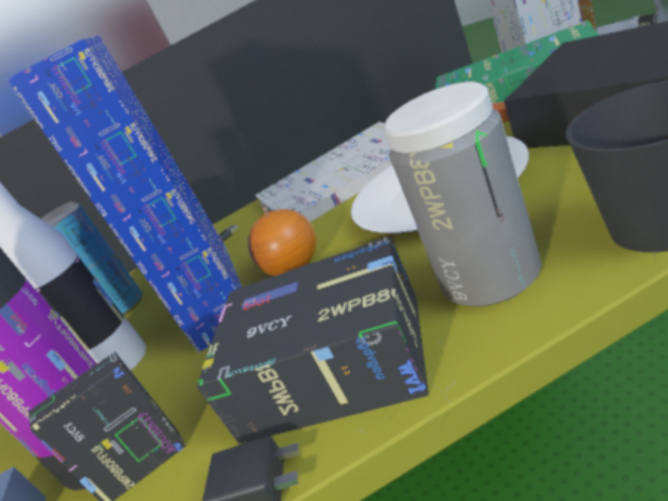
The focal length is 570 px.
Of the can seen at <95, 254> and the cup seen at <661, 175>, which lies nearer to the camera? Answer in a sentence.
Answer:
For the can seen at <95, 254> versus the cup seen at <661, 175>, closer to the camera is the cup.
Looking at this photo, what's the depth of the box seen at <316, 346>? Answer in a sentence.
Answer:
Seen from the camera, the box seen at <316, 346> lies at a depth of 34.5 centimeters.
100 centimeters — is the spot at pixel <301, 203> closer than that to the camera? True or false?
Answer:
True.
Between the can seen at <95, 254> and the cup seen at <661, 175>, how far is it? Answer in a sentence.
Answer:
The 3D distance between the cup seen at <661, 175> and the can seen at <95, 254> comes to 53.2 centimeters.
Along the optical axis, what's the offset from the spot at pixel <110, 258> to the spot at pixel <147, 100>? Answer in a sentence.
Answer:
Measured from the camera, the spot at pixel <147, 100> sits behind the spot at pixel <110, 258> by 28.0 centimeters.
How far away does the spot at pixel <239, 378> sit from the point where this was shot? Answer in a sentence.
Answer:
In camera coordinates, the spot at pixel <239, 378> has a depth of 35.7 centimeters.
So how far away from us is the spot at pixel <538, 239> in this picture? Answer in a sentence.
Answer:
Seen from the camera, the spot at pixel <538, 239> lies at a depth of 45.1 centimeters.
